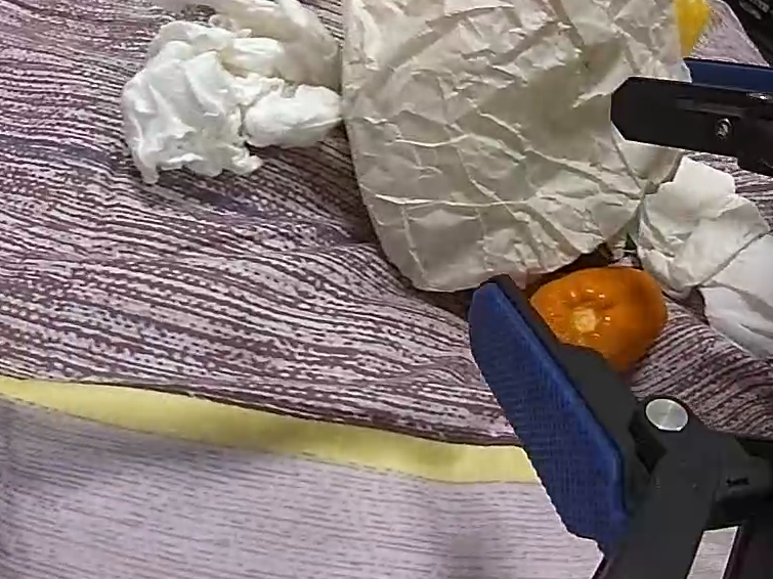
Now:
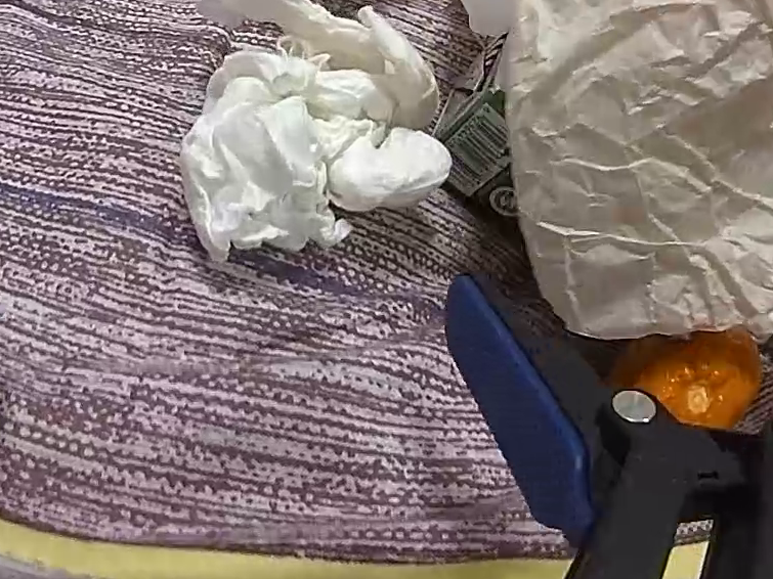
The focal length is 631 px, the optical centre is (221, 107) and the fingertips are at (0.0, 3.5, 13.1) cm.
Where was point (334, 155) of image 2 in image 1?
[248, 103]
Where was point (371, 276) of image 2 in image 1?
[282, 206]
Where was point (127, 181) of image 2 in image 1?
[84, 126]
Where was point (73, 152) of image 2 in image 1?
[43, 107]
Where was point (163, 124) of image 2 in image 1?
[117, 86]
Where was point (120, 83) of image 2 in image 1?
[86, 57]
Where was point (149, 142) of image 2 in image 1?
[104, 98]
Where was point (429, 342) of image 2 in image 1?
[325, 255]
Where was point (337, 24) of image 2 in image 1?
[256, 3]
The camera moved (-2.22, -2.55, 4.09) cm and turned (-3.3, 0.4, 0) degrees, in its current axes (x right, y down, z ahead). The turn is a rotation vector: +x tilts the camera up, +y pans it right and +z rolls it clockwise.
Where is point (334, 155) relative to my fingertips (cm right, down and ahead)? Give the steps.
Match in image 1: (248, 103)
Lens distortion: small
Without the rotation = (248, 103) rotated by (3.3, -0.4, 0) degrees = (244, 67)
Shift in x = 244 - 334 = -90 px
Pixels from centre = 244 - 221 = 23 px
Depth = (focal length × move right - pixels from centre × move ahead) / shift = (631 × (-2.22) - 23 × 4.09) / (-90) = (-1400.82 - 94.07) / (-90) = -1494.89 / (-90) = 16.6 cm
Right of the camera = (x - centre x) × depth / focal length = (334 - 221) × 16.6 / 631 = 3.0 cm
Down from the camera = (y - centre y) × depth / focal length = (155 - 107) × 16.6 / 631 = 1.3 cm
From the fingertips = (right, down, depth) - fingertips = (3.0, 1.3, 16.6) - (0.0, 3.5, 13.1) = (3.0, -2.2, 3.5) cm
Between the fingers? no
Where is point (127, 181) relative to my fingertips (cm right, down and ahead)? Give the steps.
Match in image 1: (84, 126)
Lens distortion: small
Without the rotation = (84, 126) rotated by (3.3, -0.4, 0) degrees = (79, 90)
Shift in y = 90 - 181 = -91 px
Pixels from centre = 90 - 107 = -17 px
Depth = (focal length × move down - pixels from centre × move ahead) / shift = (631 × (-2.55) - (-17) × 4.09) / (-91) = (-1609.05 - (-69.53)) / (-91) = -1539.52 / (-91) = 16.9 cm
Right of the camera = (x - centre x) × depth / focal length = (127 - 221) × 16.9 / 631 = -2.5 cm
Down from the camera = (y - centre y) × depth / focal length = (181 - 107) × 16.9 / 631 = 2.0 cm
From the fingertips = (right, down, depth) - fingertips = (-2.5, 2.0, 16.9) - (0.0, 3.5, 13.1) = (-2.5, -1.5, 3.8) cm
Between the fingers? no
